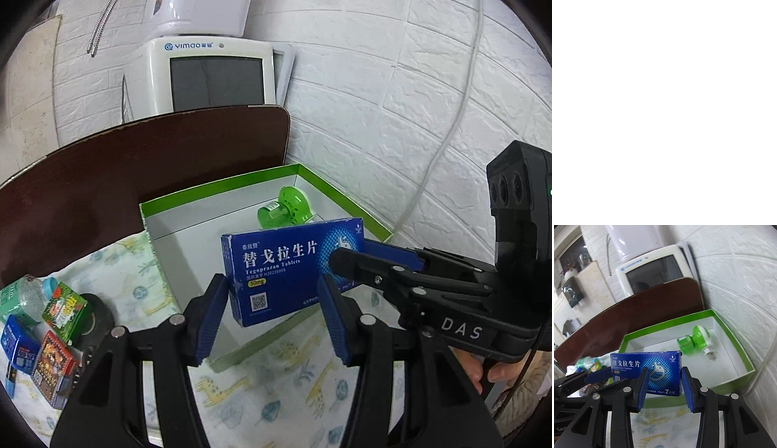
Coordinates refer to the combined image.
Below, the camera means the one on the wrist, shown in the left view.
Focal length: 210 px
Checking: how far is the spot at pixel (249, 103) from my camera right now? Use mm.
=> 298
Which one is farther, camera-wise: the spot at pixel (202, 350) or the spot at pixel (194, 204)?
=> spot at pixel (194, 204)
Camera-to-spot at pixel (269, 394) range? Use mm.
=> 154
